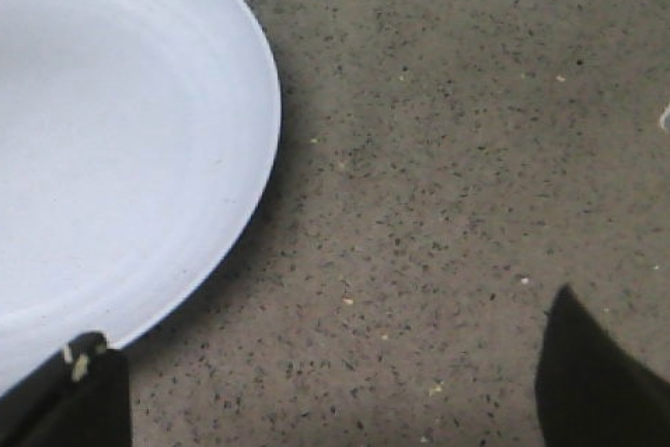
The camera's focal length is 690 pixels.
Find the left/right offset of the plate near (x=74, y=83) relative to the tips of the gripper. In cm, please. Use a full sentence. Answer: Taken left-right from the claw, the plate near (x=74, y=83) is located 10.9 centimetres left.
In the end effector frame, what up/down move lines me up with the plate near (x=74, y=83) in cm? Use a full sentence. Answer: In the eye-in-hand camera, the up/down gap between the gripper's aim and the plate near (x=74, y=83) is 0.7 centimetres up.
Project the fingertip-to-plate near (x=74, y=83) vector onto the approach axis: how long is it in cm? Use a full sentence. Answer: To be level with the plate near (x=74, y=83), the gripper must still advance 19.9 centimetres.
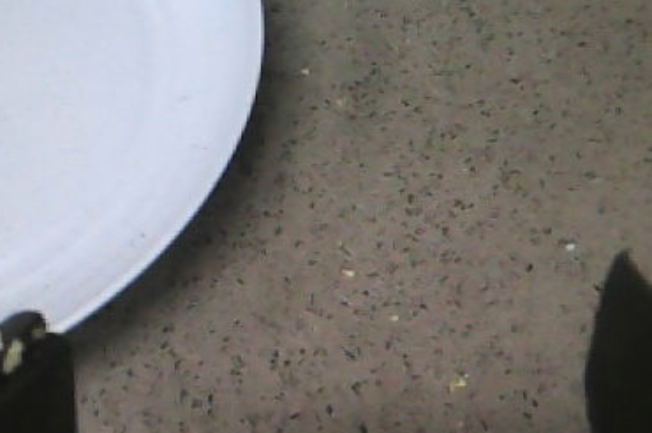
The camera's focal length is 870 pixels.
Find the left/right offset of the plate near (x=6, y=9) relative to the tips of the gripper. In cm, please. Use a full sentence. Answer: Taken left-right from the claw, the plate is located 10.8 centimetres left.
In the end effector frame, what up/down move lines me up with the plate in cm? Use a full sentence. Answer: In the eye-in-hand camera, the up/down gap between the gripper's aim and the plate is 0.4 centimetres up.
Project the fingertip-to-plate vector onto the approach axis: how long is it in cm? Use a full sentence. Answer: To be level with the plate, the gripper must still advance 19.6 centimetres.
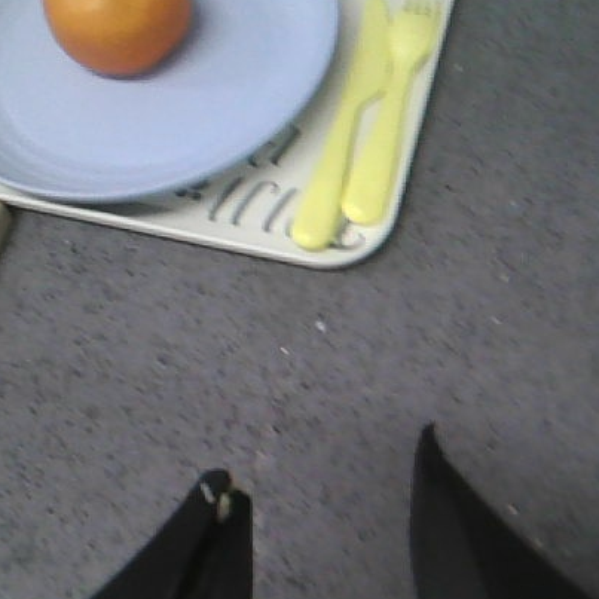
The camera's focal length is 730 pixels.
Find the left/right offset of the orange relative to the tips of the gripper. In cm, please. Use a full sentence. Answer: Taken left-right from the claw, the orange is located 10.2 centimetres left.
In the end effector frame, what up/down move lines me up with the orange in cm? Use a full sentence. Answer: In the eye-in-hand camera, the up/down gap between the gripper's aim and the orange is 7.8 centimetres up.
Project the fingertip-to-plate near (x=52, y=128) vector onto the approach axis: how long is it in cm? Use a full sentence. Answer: To be level with the plate, the gripper must still advance 31.4 centimetres.
